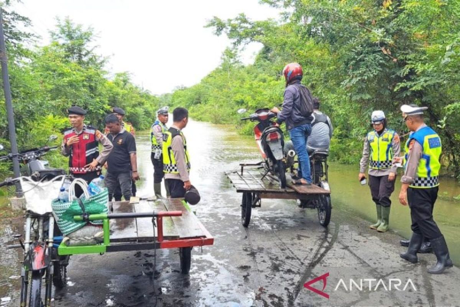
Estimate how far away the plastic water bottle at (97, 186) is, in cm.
343.4
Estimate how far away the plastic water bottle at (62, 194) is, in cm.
311.5
